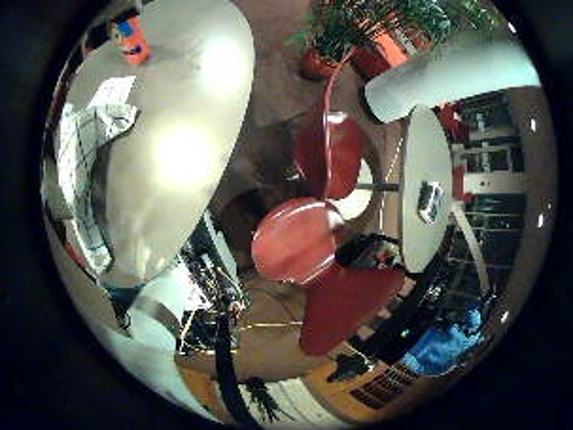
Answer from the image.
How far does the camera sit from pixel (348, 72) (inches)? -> About 40.2 in.
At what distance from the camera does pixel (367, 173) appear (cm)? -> About 129.0 cm.
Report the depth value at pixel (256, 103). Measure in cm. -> About 84.6 cm.
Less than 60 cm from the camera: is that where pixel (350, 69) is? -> No.
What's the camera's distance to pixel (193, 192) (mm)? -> About 210 mm.
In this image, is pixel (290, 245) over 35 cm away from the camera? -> Yes.
